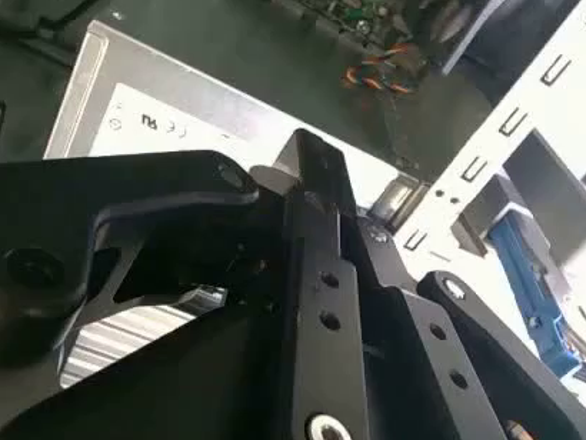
Measured from the camera, the farther of point [42, 7] and point [87, 146] is point [42, 7].
The range from the camera to point [340, 33] is 33.8 cm.
From the camera's viewpoint, the farther of point [399, 216] and point [409, 409] is point [399, 216].
Depth comparison of point [338, 246] and point [408, 25]: the farther is point [408, 25].
Point [408, 25] and point [409, 409] sit about 21.5 cm from each other.
